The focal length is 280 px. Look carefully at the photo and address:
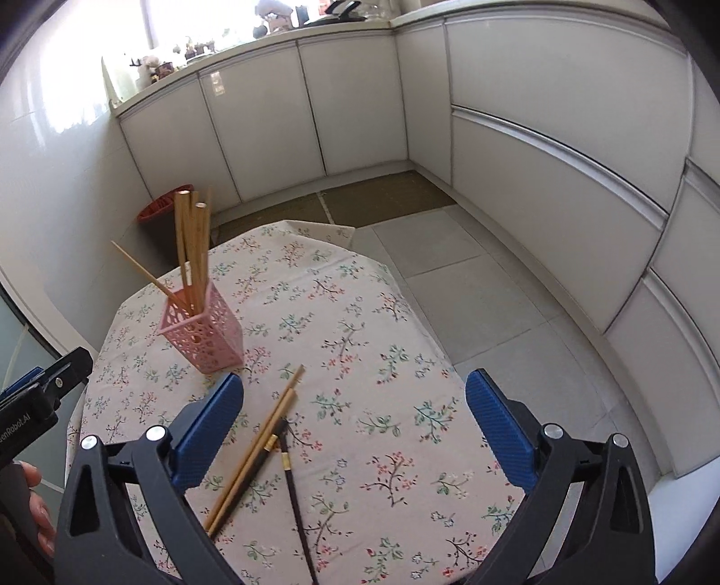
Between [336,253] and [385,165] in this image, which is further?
[385,165]

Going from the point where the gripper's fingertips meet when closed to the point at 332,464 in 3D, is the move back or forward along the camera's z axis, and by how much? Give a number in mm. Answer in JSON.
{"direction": "forward", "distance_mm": 112}

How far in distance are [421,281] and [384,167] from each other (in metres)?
0.753

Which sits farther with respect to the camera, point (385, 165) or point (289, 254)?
point (385, 165)

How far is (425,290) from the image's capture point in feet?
2.406

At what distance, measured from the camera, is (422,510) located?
195mm

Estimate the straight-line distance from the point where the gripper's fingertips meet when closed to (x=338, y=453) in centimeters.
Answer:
17.0

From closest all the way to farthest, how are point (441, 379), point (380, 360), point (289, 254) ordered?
1. point (441, 379)
2. point (380, 360)
3. point (289, 254)

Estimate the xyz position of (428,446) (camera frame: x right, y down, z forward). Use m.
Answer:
(0.071, 0.146, 0.239)

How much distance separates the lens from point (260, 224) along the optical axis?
1.122 m

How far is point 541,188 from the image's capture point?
20.37 inches

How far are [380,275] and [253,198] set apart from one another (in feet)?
3.200

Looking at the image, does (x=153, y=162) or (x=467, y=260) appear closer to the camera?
(x=467, y=260)

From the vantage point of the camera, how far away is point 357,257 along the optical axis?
17.77 inches

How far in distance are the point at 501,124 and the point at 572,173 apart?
0.253 meters

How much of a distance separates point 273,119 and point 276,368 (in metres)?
1.025

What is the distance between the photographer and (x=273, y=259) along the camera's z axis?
1.578ft

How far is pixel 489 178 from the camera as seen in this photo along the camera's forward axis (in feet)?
2.313

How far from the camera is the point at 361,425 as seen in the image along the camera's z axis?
26.7cm

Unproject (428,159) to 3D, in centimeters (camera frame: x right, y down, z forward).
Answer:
(30.3, -57.5, 102.9)

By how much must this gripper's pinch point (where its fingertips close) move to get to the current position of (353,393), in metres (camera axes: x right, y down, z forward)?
(-0.003, 0.068, 0.164)

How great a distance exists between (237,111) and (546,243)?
1.158m

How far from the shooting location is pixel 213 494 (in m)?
0.220

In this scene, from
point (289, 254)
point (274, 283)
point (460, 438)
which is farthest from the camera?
point (289, 254)

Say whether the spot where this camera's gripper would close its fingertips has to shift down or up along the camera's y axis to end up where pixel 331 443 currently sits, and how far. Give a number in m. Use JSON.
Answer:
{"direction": "down", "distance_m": 0.113}

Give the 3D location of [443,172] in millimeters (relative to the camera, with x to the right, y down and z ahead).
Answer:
(340, -484, 957)

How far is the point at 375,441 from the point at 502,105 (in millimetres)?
766
